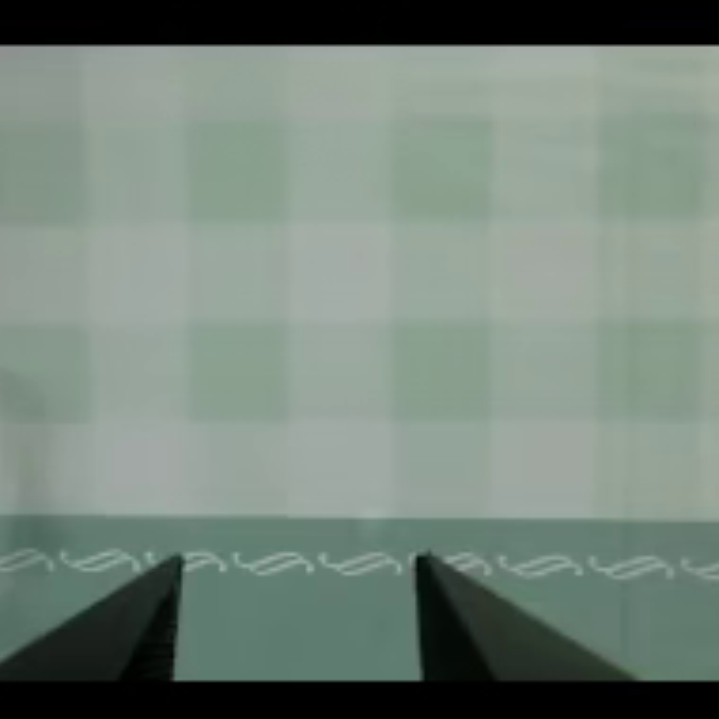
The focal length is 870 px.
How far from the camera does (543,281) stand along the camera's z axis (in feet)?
1.183

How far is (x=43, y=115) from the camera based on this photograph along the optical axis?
0.353m

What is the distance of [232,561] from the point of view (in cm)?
35.4

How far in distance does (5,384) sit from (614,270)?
25.3cm

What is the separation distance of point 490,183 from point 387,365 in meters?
0.084

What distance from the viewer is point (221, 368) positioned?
0.352 m

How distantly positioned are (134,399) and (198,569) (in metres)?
0.076

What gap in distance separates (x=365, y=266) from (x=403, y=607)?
141mm

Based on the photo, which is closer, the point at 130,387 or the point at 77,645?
the point at 77,645

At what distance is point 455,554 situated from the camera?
35.7cm

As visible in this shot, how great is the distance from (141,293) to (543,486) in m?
0.182

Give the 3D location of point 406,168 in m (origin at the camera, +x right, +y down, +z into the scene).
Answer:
(0.019, -0.077, 0.358)

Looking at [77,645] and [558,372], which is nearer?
[77,645]

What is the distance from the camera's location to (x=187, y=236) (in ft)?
1.157

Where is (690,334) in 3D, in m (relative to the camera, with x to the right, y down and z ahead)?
(0.133, -0.009, 0.364)

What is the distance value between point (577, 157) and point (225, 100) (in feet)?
0.470

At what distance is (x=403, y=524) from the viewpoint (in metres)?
0.356

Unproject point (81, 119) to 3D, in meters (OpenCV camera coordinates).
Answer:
(-0.114, -0.098, 0.353)

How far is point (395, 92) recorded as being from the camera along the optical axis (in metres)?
0.357

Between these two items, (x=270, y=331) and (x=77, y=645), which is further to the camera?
(x=270, y=331)

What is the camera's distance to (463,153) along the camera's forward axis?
35.9 centimetres
